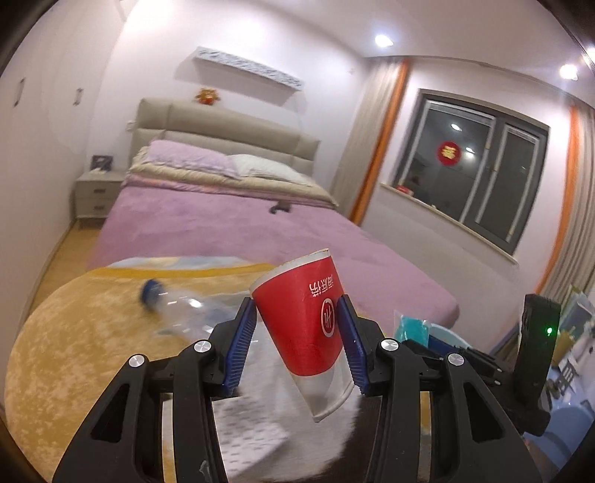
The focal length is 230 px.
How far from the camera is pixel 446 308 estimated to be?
39.96 inches

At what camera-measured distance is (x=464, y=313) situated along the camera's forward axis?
1.573m

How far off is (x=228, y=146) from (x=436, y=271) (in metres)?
2.230

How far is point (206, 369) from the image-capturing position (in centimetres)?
6.6

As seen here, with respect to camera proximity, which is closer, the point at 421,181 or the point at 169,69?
the point at 169,69

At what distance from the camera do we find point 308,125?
7.888ft

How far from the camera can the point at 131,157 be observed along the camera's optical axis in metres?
1.471

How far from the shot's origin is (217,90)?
5.649 ft

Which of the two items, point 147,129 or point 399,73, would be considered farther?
point 399,73

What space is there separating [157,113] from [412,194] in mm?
2569

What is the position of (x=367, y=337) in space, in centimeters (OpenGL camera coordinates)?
(2.7, -3.6, -8.2)

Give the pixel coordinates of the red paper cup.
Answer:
(303,315)

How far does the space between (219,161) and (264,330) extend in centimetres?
150.7

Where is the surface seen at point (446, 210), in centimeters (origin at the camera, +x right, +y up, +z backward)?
(143.7, 34.7, -186.7)

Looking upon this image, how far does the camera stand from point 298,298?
10.7cm

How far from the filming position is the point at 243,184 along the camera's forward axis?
1.562 m

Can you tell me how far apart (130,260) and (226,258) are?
18.6 cm

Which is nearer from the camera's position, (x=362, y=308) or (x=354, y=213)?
(x=362, y=308)
